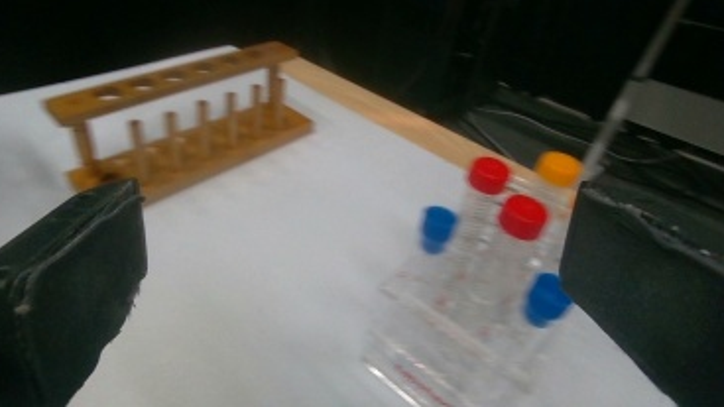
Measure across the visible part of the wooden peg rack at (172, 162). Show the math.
True size: about 19.3 cm
Edge pixels: (78, 155), (284, 103)
Apparent size = sqrt((284 - 78)^2 + (155 - 103)^2) = 212 px
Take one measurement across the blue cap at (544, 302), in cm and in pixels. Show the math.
True size: about 1.6 cm
Edge pixels: (533, 282), (554, 320)
Apparent size = sqrt((554 - 533)^2 + (320 - 282)^2) = 43 px
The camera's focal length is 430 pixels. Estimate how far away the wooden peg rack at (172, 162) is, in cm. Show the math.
Depth = focal length * true size / apparent size = 430 * 19.3 / 212 = 39.1 cm
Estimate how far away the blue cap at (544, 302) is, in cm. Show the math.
Depth = focal length * true size / apparent size = 430 * 1.6 / 43 = 16.0 cm
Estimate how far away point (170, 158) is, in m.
0.377
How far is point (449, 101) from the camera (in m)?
1.741
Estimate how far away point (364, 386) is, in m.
0.251
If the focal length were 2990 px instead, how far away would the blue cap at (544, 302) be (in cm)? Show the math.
Depth = focal length * true size / apparent size = 2990 * 1.6 / 43 = 111.3 cm
